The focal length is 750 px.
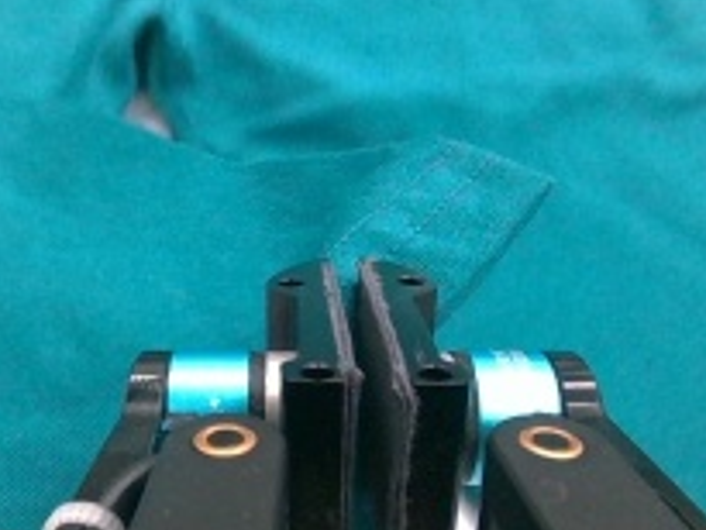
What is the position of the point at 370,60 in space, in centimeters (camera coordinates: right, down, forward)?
(0.4, -5.5, 20.8)

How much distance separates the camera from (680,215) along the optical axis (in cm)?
19.2

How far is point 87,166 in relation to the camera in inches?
7.09

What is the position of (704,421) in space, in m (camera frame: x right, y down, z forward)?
(0.072, 0.033, 0.160)

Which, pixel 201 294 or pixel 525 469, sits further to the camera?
pixel 201 294

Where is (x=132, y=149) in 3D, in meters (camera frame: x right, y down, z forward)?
(-0.055, -0.029, 0.183)

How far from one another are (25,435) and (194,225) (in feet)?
0.20

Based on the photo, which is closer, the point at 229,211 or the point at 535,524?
the point at 535,524

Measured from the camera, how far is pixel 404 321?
0.10 m

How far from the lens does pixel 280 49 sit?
204 millimetres

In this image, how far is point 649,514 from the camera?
65 mm

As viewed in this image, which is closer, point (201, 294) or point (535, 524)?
point (535, 524)

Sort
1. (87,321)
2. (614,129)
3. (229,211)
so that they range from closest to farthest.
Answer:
(87,321), (229,211), (614,129)

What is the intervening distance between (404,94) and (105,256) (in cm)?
8.7

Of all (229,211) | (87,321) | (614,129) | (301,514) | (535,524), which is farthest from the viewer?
(614,129)

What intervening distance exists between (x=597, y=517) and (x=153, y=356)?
5.4 cm

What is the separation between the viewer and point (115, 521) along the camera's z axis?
6.7 centimetres

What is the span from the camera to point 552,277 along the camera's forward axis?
177 millimetres

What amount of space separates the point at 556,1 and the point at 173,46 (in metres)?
0.11

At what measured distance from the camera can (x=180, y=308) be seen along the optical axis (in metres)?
0.16

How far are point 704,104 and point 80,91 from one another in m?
0.17

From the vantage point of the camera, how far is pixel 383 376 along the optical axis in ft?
0.30
